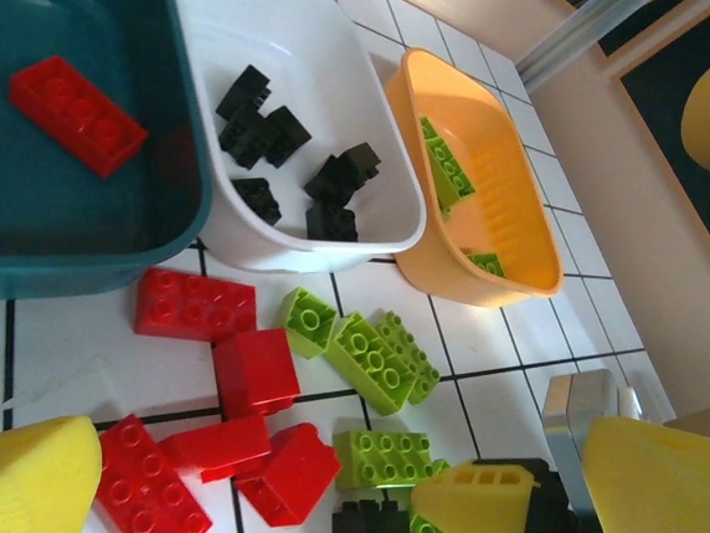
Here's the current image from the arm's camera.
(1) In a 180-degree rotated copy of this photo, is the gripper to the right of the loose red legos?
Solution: no
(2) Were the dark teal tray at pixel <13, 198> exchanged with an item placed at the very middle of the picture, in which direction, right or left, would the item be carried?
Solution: left
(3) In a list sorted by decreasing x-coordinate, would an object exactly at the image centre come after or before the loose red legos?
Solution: before
